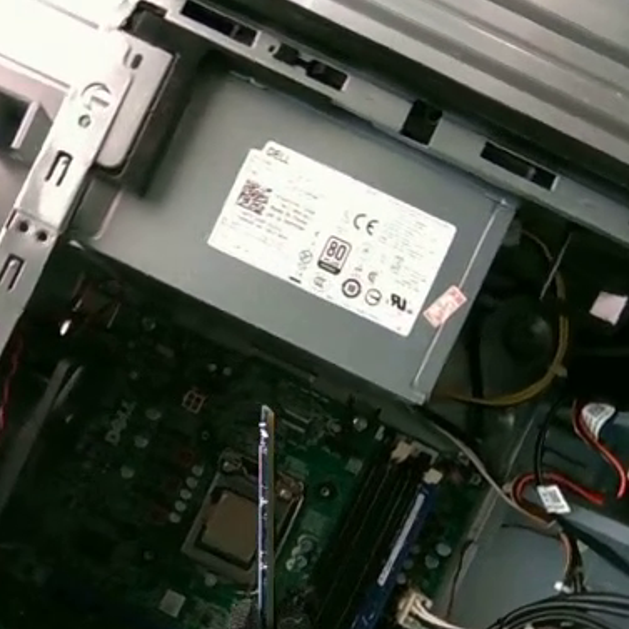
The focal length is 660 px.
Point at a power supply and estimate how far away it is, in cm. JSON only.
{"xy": [312, 256], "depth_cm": 23.1}
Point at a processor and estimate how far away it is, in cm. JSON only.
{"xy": [231, 529], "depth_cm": 36.9}
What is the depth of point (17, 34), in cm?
38.5
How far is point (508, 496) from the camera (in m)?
0.363
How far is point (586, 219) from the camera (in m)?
0.222
